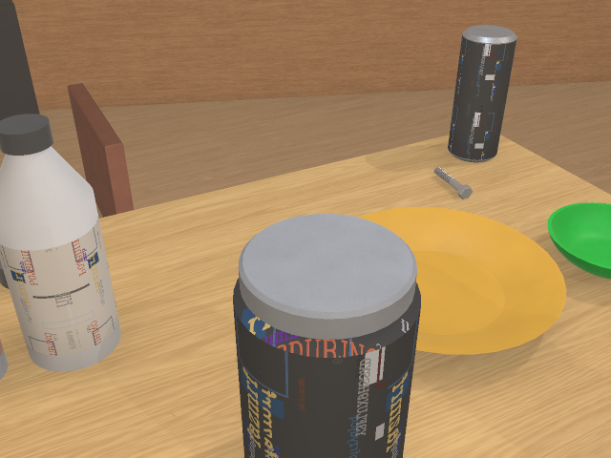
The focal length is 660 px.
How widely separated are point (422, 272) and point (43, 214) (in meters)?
0.29

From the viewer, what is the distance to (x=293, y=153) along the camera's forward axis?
8.030 ft

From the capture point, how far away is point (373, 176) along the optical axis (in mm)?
682

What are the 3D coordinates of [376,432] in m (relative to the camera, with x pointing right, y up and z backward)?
(0.033, -0.096, -0.310)

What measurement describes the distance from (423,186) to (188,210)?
23.4cm

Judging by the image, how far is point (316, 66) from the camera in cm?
285.9

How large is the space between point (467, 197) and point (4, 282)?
0.42 meters

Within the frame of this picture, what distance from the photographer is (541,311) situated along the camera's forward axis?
472 millimetres

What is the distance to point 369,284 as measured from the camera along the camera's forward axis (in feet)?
0.93

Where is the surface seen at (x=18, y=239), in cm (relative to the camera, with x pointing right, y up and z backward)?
(-16.9, -0.6, -38.8)

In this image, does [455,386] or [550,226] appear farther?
[550,226]

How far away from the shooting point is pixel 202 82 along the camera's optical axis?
2827 mm

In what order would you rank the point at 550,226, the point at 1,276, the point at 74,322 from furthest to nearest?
the point at 550,226, the point at 1,276, the point at 74,322

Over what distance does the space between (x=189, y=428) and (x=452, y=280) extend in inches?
9.36

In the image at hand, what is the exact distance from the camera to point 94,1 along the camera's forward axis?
2.59 metres

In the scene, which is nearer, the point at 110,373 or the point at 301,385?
the point at 301,385

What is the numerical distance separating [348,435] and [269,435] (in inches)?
1.54

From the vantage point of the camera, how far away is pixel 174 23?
267.9 centimetres

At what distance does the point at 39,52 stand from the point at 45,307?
254.6 centimetres

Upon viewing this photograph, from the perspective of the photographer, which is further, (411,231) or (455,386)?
(411,231)

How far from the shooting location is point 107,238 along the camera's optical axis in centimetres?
58.4

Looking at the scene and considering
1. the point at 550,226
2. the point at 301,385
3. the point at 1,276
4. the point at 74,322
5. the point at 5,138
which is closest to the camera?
the point at 301,385

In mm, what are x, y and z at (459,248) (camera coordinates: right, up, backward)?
(130, -17, -558)
